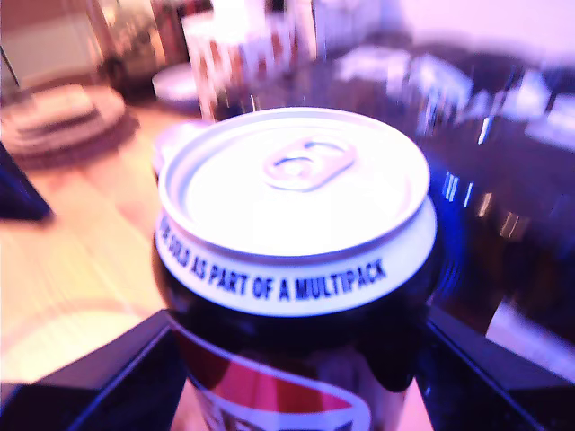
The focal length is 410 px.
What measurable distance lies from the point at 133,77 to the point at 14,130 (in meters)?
0.22

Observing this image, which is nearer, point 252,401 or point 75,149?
point 252,401

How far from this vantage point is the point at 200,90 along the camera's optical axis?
22.16 inches

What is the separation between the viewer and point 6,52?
0.67 m

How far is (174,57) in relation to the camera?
722mm

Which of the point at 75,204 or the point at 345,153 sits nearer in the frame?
the point at 345,153

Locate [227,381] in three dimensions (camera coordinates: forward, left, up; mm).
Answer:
(79, 13, -32)

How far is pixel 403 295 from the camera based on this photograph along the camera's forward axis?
0.240ft

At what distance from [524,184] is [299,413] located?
7.38 inches

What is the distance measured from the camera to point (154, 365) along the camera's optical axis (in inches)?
3.79

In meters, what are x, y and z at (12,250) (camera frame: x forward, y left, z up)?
(0.402, 0.277, -0.032)

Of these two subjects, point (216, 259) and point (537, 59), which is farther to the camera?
point (537, 59)

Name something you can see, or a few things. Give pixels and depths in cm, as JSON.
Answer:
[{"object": "Pepsi can", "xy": [296, 269], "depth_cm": 6.7}]

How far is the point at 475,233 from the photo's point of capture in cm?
21.0

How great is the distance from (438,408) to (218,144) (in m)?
0.09

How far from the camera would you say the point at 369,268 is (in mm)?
69

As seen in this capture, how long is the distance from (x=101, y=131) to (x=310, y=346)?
1.781 feet

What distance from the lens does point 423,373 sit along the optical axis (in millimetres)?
112
